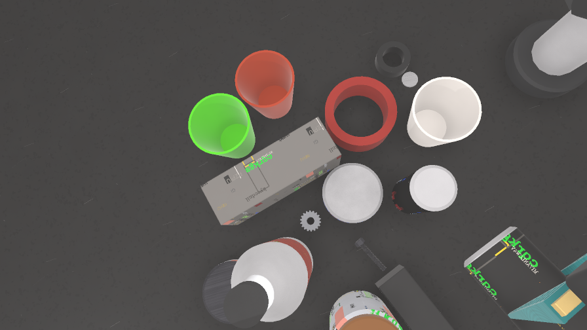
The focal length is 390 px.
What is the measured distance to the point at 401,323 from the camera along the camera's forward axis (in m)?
0.547

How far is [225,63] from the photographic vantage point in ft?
2.060

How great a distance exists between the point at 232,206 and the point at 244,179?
0.038 m

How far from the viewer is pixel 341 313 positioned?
17.98 inches

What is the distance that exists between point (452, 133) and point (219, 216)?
34.0 cm

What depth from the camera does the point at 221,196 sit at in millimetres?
500

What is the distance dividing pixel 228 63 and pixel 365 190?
298mm

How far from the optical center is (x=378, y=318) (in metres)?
0.412

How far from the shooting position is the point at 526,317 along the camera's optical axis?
325mm

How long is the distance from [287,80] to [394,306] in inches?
13.54

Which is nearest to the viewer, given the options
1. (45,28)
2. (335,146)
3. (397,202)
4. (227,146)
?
(335,146)

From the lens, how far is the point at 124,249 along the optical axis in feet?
1.958

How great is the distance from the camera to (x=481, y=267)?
38.0cm

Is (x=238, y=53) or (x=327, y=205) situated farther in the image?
(x=238, y=53)

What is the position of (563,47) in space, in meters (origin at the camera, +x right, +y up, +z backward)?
(0.338, 0.147, -0.489)

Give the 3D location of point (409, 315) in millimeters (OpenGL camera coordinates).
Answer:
(152, -198, -511)

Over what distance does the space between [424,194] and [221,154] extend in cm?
25.5

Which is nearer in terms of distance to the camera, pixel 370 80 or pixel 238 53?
pixel 370 80

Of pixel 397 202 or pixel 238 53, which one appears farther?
pixel 238 53

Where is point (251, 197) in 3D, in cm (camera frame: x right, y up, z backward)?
(-5.3, -4.1, -49.6)

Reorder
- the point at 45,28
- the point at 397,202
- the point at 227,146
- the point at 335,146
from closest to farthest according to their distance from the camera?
the point at 335,146 < the point at 397,202 < the point at 227,146 < the point at 45,28

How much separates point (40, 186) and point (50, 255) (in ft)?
0.363

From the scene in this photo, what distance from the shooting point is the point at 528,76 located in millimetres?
548
